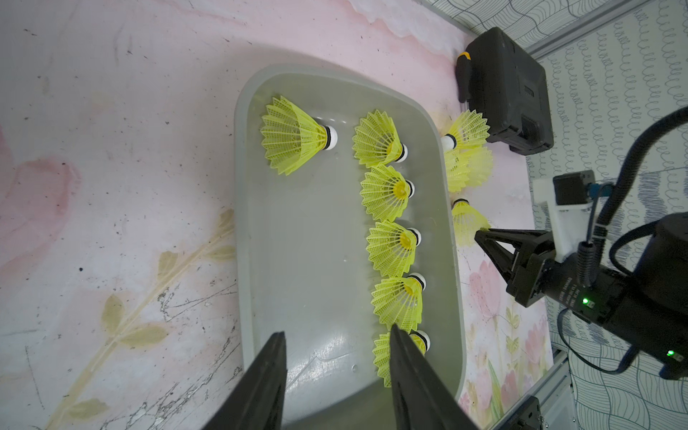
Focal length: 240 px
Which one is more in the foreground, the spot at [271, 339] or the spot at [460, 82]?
In the depth comparison of the spot at [271, 339] and the spot at [460, 82], the closer one is the spot at [271, 339].
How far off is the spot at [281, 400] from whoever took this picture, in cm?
From where the picture was taken, the spot at [281, 400] is about 8.8 cm away.
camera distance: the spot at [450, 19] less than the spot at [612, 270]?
Nope
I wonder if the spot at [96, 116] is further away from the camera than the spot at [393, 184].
Nope
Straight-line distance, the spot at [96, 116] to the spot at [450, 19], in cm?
The spot at [96, 116] and the spot at [450, 19] are 61.7 cm apart.
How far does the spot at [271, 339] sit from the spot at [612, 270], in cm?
From the spot at [612, 270] to the spot at [271, 339] it is 34.6 cm.
